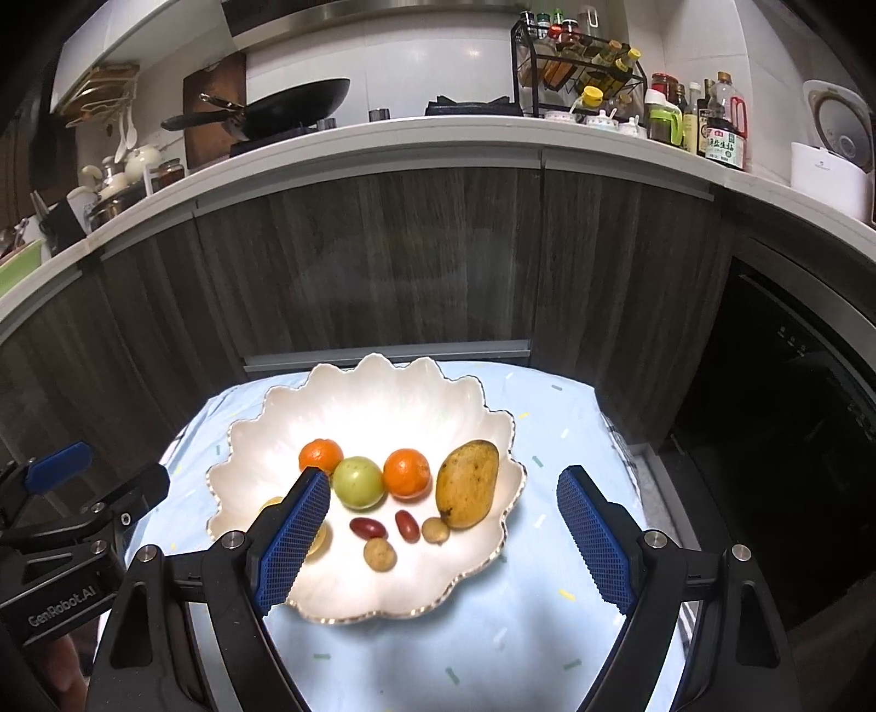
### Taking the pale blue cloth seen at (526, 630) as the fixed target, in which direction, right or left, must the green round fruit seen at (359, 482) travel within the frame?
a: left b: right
b: right

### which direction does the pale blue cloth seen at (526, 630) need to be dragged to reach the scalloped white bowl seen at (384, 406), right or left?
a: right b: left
b: left

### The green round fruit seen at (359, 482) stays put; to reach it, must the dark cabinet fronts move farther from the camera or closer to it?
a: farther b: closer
b: closer

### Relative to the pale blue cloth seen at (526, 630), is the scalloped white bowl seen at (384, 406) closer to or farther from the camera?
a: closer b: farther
b: farther

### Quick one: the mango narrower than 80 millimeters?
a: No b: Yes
b: Yes

